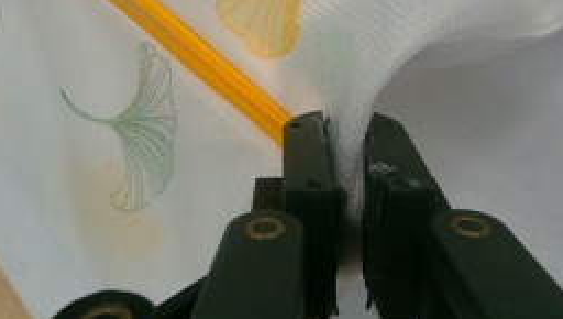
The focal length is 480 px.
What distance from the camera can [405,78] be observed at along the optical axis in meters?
0.144

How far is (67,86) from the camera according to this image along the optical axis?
0.652ft

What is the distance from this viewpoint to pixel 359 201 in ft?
0.303

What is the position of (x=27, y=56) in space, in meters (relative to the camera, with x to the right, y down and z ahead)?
(-0.110, -0.045, 0.213)

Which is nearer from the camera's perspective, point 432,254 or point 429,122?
point 432,254

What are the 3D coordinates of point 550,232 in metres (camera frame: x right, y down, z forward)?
(0.071, 0.019, 0.123)

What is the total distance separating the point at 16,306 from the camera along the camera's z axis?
20.6 centimetres

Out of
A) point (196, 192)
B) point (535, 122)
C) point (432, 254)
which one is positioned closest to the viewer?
point (432, 254)

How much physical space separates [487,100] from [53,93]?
16.8cm

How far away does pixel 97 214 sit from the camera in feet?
0.608

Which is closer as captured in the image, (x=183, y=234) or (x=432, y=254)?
(x=432, y=254)

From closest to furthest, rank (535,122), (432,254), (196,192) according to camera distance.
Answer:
(432,254) → (535,122) → (196,192)

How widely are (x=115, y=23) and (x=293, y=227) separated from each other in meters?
0.147

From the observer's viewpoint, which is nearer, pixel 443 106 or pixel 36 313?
pixel 443 106

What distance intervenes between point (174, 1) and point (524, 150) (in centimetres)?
13.1

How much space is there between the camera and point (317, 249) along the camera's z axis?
81mm

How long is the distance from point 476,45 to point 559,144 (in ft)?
0.118

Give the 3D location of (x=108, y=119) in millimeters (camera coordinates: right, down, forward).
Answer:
(-65, -15, 186)

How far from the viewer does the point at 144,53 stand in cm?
18.0

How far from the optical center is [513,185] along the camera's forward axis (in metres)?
0.129

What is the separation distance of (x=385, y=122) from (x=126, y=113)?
11.3 cm

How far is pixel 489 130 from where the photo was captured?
13.5 cm
